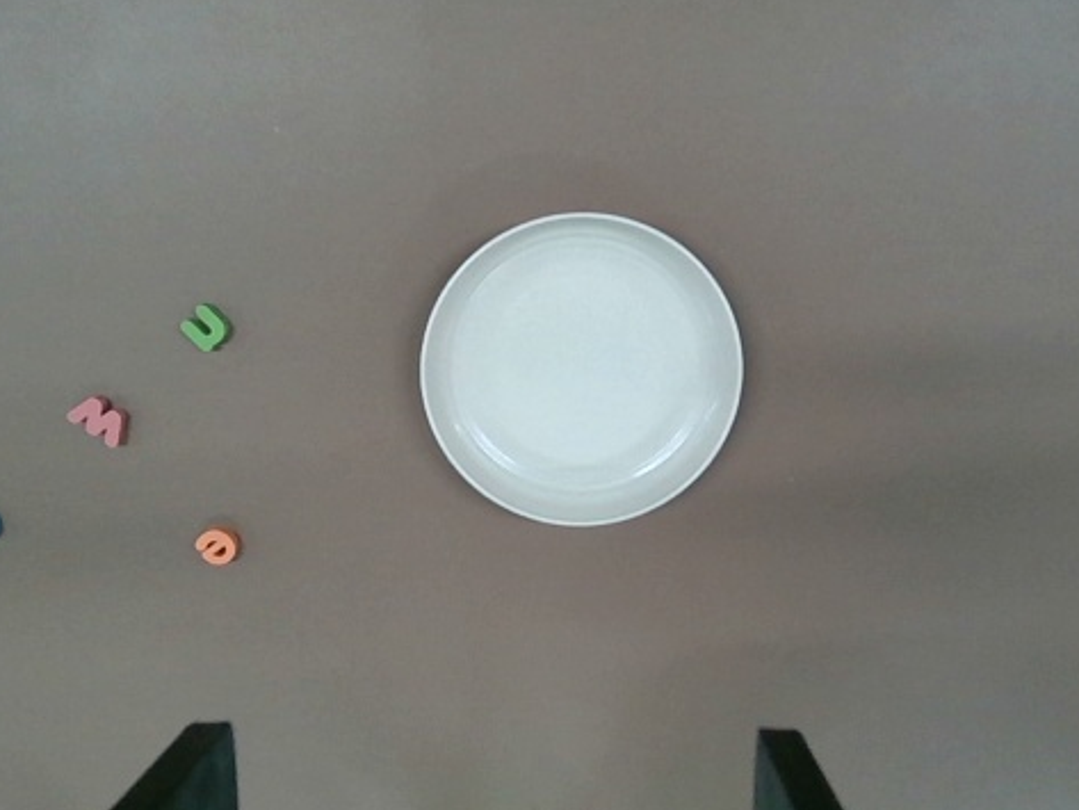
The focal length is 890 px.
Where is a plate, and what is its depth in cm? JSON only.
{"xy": [580, 357], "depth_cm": 56.1}
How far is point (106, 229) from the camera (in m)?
0.542
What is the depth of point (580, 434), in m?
0.576
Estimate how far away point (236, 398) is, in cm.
57.4
